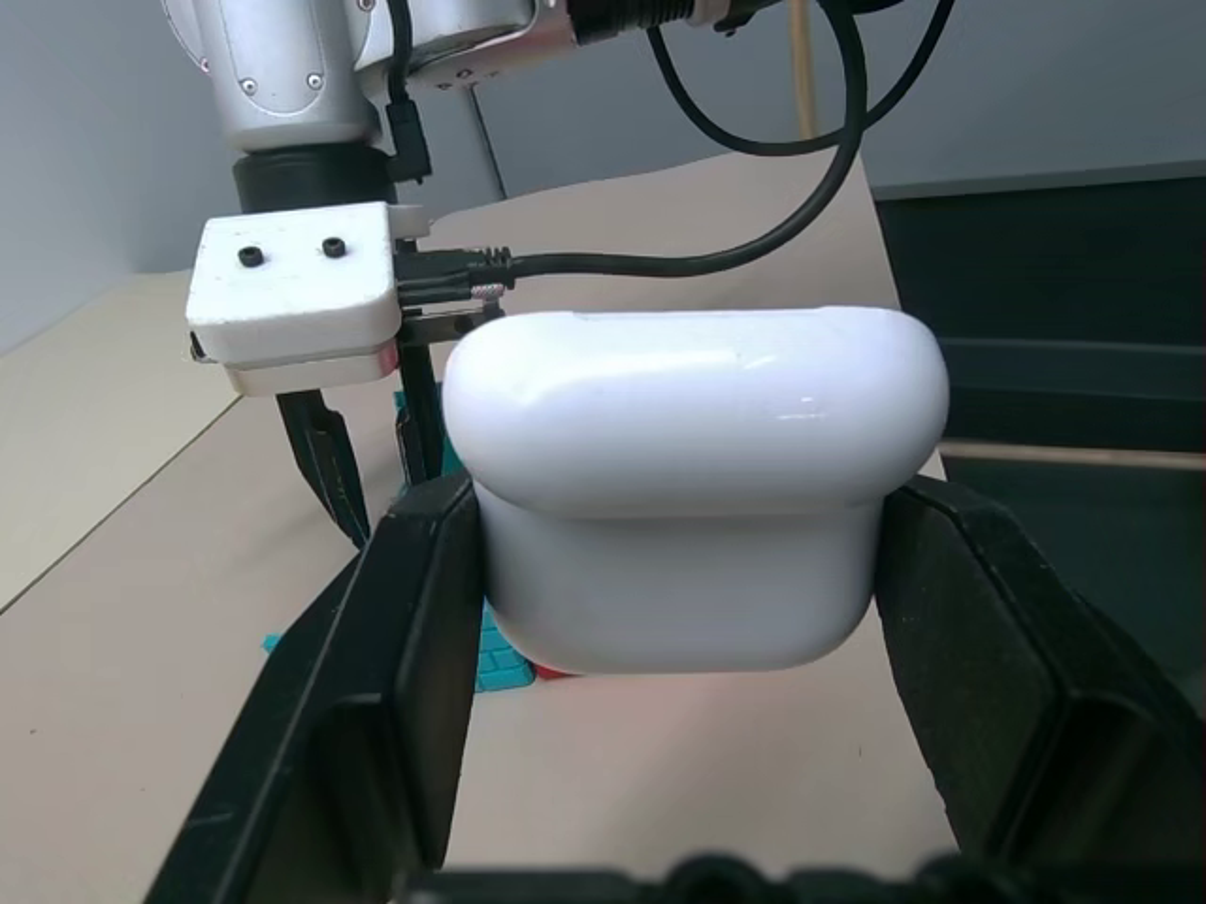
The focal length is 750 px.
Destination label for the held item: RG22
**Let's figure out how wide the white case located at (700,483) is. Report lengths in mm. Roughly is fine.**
46 millimetres.

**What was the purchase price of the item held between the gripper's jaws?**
The photo cannot show that.

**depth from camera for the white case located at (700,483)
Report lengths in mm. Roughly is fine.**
75 millimetres.

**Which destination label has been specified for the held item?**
The label is RG22.

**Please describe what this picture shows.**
A black gripper holds a glossy white object with rounded edges above a pale tabletop, with a second robot arm and black cables behind it.

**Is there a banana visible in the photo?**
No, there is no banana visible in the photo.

